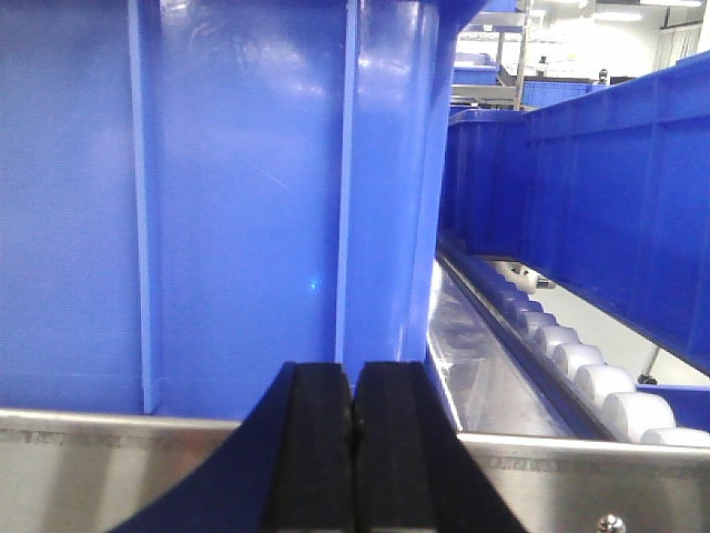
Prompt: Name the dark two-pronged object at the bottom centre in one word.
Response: Gripper

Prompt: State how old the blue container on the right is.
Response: Can't tell from the photo

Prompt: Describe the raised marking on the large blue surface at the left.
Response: Vertical ridges

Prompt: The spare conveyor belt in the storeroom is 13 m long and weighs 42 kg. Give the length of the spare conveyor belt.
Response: The spare conveyor belt is 13 m long.

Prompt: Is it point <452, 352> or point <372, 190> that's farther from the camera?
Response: point <452, 352>

